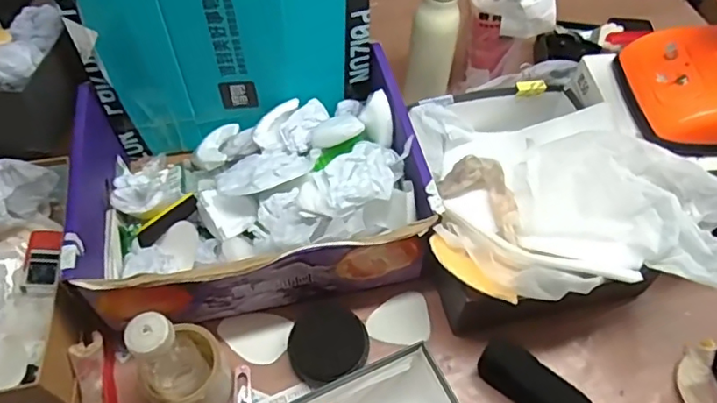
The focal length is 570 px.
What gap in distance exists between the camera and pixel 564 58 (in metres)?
0.887

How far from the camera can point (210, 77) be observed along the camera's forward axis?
73.9 centimetres

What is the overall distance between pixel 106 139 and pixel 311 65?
29.6cm

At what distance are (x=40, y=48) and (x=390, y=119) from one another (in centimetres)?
43.6

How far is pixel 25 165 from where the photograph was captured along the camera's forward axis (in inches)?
26.77

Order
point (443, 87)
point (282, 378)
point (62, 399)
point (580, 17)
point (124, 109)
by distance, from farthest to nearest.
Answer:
point (580, 17), point (443, 87), point (124, 109), point (282, 378), point (62, 399)

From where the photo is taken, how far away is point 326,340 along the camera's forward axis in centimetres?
65.7

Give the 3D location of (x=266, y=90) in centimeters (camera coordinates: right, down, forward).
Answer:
(-12.4, -14.9, 76.1)

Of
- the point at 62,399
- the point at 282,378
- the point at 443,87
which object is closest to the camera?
the point at 62,399

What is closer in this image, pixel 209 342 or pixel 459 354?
pixel 209 342

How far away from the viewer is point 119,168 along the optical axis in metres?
0.783

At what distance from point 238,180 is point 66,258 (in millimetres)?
214

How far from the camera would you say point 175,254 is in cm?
69.6

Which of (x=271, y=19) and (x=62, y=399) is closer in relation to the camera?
(x=62, y=399)

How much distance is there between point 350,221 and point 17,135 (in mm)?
420

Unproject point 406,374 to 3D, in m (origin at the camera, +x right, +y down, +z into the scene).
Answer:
(0.051, 0.186, 0.610)

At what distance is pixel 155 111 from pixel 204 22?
17.2cm

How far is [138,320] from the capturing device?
1.662ft

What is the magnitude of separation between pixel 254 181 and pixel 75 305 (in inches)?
9.45

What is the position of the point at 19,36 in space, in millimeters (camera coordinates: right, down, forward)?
(-414, -202, 694)

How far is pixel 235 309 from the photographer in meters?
0.677

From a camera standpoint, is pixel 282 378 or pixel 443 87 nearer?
pixel 282 378

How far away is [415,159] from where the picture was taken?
66.3 cm
